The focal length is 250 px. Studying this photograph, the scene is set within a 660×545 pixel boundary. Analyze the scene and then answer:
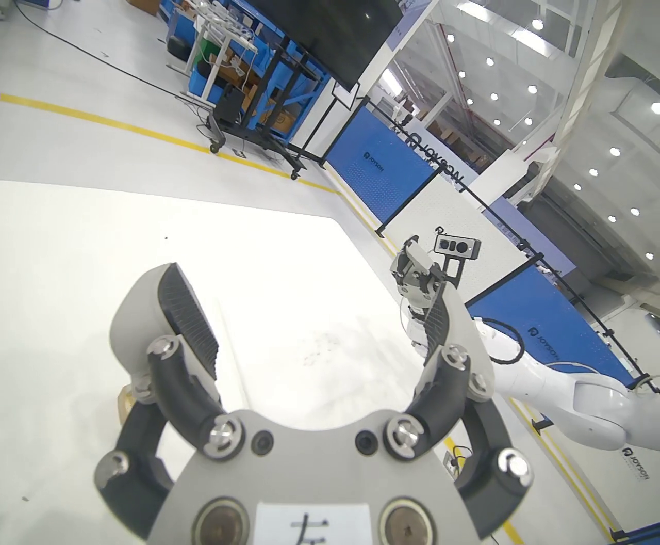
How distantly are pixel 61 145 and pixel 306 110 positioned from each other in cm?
240.2

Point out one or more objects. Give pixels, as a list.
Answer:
- padlock (124, 408)

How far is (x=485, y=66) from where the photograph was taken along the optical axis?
421.4 cm

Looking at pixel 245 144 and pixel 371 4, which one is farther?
pixel 245 144

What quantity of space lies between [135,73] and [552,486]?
5642 mm

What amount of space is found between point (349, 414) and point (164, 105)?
2.816 m

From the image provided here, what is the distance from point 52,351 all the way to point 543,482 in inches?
138.41

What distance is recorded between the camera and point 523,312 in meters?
2.507

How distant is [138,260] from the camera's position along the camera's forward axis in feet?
1.037

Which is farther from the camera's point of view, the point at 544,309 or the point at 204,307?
the point at 544,309

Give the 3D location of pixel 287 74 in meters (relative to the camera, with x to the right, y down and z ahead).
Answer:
(-0.339, -2.046, 2.463)

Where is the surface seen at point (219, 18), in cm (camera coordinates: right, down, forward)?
(-99.1, -248.4, 222.9)

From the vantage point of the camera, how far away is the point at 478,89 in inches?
191.89

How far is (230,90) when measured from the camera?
204.8 centimetres

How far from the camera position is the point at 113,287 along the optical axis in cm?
27.7

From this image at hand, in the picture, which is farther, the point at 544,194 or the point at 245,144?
the point at 544,194

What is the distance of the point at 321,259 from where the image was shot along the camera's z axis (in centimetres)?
62.0

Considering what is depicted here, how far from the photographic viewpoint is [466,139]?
17.870ft
